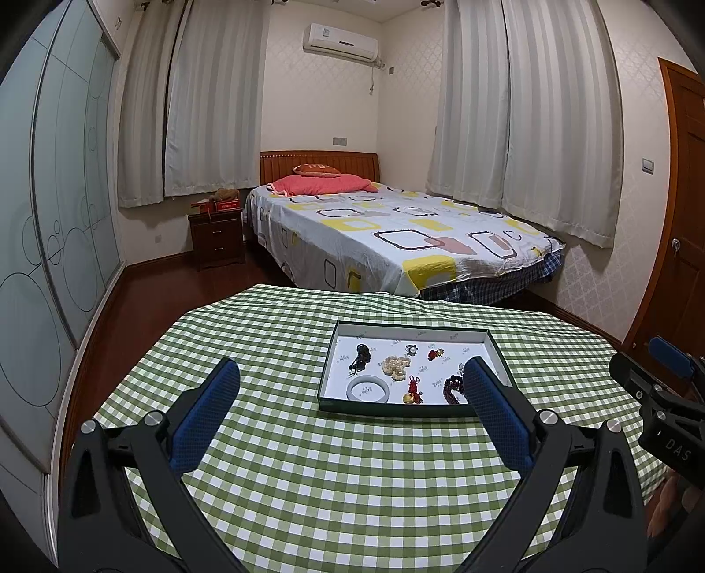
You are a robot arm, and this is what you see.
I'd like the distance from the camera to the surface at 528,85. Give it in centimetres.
Around 118.6cm
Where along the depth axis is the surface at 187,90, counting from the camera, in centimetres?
Around 153.6cm
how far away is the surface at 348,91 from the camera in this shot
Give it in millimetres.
Around 2451mm
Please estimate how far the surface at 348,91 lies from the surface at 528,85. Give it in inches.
Around 76.5in
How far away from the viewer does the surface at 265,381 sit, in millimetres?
Around 436mm
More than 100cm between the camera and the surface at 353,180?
Yes
